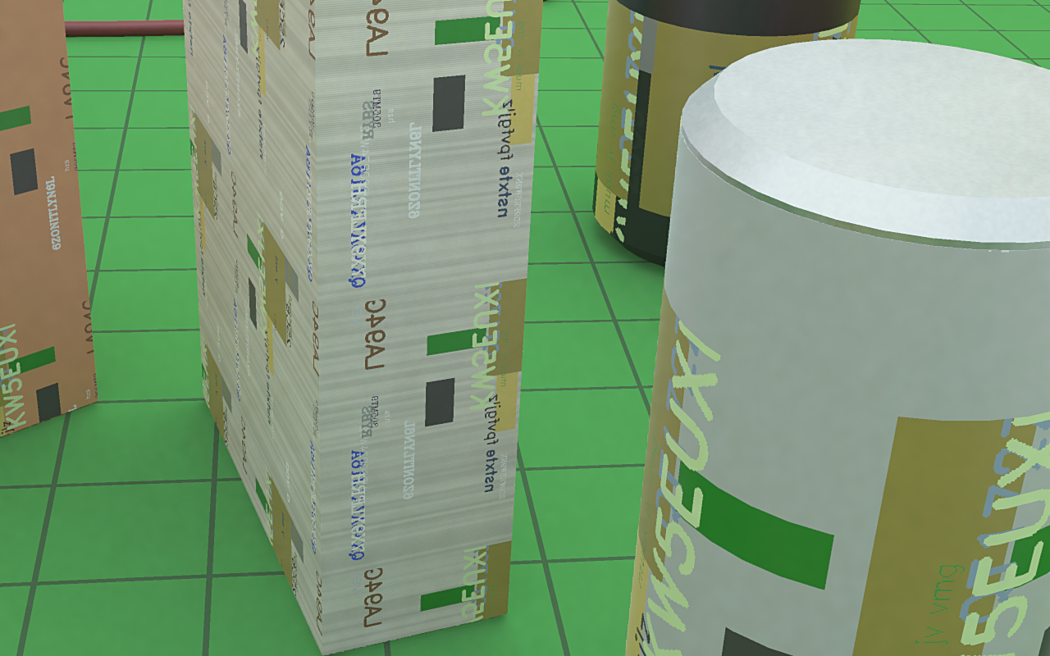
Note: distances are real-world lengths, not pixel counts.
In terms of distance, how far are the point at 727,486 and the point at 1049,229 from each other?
56mm

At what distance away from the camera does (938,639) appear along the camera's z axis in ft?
0.729

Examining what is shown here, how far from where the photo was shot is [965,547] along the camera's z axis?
0.705 ft

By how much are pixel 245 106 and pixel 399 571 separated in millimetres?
89

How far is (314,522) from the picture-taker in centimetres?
28.8

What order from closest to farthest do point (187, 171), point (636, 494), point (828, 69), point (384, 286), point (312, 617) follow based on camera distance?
point (828, 69), point (384, 286), point (312, 617), point (636, 494), point (187, 171)

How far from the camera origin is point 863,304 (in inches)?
7.84

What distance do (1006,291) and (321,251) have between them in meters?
0.110

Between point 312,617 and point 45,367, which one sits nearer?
point 312,617

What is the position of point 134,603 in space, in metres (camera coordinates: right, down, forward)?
(-0.075, 0.053, 0.310)

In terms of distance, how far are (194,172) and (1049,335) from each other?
201 mm

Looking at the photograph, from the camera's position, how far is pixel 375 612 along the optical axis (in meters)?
0.298

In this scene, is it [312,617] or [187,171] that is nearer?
[312,617]

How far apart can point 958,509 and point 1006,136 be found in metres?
0.049

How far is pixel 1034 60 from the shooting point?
24.39 inches

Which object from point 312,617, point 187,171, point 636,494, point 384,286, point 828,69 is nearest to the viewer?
point 828,69

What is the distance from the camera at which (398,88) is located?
25.0 centimetres

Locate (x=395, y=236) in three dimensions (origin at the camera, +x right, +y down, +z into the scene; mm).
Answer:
(-21, -15, 262)

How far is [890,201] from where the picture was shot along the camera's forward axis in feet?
0.640

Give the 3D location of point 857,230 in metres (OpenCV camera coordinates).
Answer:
(0.040, -0.012, 0.195)

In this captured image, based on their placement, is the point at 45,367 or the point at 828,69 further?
the point at 45,367

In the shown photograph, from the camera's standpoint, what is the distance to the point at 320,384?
27.0cm

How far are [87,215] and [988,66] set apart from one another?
293 mm
